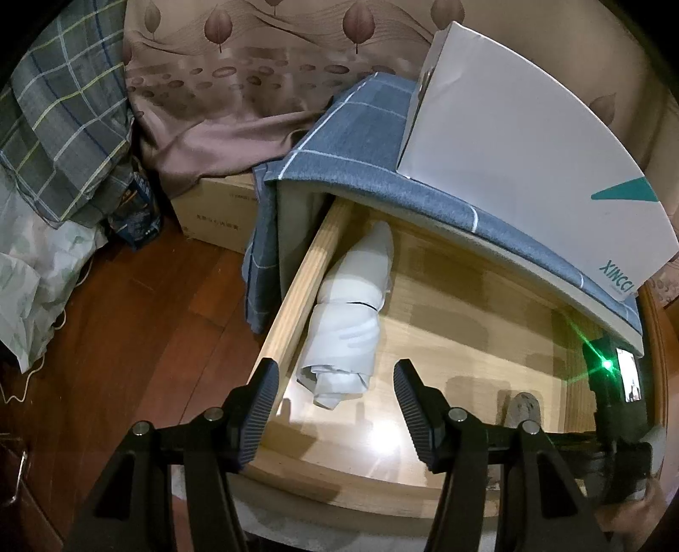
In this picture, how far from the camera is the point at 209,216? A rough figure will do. Measured from the camera, the point at 209,216 is 21 in away.
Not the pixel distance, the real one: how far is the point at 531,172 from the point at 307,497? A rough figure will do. The distance separating the point at 531,172 and the point at 307,497 is roughly 10 in.
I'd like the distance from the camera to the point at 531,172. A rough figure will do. Along the camera's viewing axis, the point at 531,172 is 5 in out.
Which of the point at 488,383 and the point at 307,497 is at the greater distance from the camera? Of the two, the point at 488,383 and the point at 307,497, the farther is the point at 488,383.
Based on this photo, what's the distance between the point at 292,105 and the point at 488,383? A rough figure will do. Taking depth into account, the point at 292,105 and the point at 488,383 are 22 in apart.
